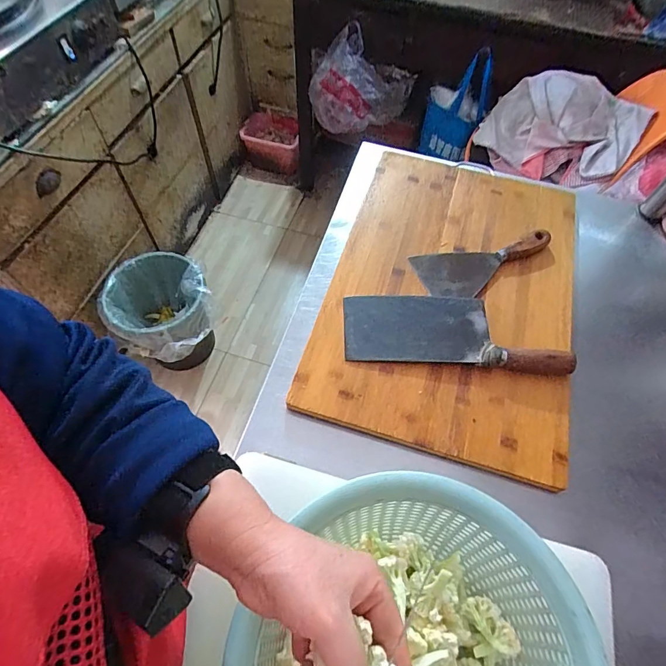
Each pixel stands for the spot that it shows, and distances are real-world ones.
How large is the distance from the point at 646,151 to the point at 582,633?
0.91m

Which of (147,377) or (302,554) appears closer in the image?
(302,554)

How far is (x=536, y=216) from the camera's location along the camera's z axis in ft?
2.16

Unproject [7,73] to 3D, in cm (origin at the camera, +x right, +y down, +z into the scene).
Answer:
(-65.5, -52.2, 84.0)

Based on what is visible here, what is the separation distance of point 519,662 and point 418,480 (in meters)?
0.18

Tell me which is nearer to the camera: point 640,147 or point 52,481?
point 52,481

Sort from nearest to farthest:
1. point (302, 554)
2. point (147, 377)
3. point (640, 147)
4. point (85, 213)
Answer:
point (302, 554) → point (147, 377) → point (640, 147) → point (85, 213)

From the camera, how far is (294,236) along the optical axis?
1.68 meters

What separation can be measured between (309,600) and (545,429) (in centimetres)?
37.9

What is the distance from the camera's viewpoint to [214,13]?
1435mm

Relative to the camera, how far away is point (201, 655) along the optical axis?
44.9 centimetres

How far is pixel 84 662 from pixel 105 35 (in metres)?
1.32

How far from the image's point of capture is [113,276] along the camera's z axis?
117.3 centimetres

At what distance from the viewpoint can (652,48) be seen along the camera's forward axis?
1.00m

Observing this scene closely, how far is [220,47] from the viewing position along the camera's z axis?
4.525ft

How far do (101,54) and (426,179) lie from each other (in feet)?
3.12

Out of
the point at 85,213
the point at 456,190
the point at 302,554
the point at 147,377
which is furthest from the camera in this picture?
the point at 85,213

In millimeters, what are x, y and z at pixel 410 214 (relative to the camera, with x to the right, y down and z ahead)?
(122, -187, 658)

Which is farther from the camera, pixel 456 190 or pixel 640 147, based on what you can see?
pixel 640 147

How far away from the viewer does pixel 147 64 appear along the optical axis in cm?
112.1

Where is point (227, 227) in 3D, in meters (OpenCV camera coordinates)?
(-0.416, -0.414, 1.643)

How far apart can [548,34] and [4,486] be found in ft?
4.21

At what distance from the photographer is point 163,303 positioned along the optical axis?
1.31 metres
